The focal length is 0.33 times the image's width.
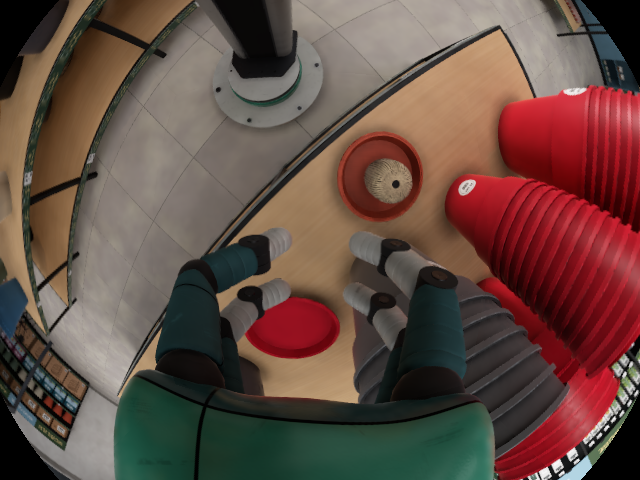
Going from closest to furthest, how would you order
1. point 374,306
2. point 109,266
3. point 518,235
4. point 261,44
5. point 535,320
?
point 374,306 → point 518,235 → point 535,320 → point 261,44 → point 109,266

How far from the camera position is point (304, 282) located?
485 millimetres

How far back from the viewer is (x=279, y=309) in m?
0.51

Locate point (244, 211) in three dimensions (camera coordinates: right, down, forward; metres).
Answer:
(-0.311, -0.117, 0.837)

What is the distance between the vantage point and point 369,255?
112mm

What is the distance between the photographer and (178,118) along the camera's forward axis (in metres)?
0.74

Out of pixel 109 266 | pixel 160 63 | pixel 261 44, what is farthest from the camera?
pixel 109 266

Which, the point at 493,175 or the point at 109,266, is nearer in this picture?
the point at 493,175

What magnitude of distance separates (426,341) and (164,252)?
1.36 m

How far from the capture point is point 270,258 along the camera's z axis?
109mm

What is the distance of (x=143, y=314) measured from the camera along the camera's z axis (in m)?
1.23

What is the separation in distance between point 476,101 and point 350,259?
0.49 meters

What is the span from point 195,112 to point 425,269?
42.88 inches

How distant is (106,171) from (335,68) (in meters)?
1.38

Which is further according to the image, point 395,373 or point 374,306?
point 374,306

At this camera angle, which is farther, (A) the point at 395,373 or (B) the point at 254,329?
(B) the point at 254,329

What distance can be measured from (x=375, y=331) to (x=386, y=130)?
13.61 inches

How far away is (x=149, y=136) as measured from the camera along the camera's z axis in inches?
29.39

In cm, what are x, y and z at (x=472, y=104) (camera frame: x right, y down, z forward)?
(34.8, -31.0, 33.0)

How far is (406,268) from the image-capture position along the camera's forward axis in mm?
89

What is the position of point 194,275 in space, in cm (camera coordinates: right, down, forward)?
(-4.6, 1.3, 6.8)

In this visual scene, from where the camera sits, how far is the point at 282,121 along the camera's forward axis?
0.79 m

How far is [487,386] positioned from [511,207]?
258mm
